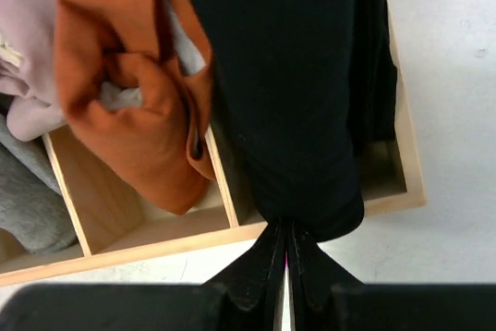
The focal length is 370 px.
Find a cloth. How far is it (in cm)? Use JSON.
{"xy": [115, 37], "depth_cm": 12.4}
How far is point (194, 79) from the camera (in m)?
0.128
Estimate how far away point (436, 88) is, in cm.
18.1
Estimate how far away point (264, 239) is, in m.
0.115
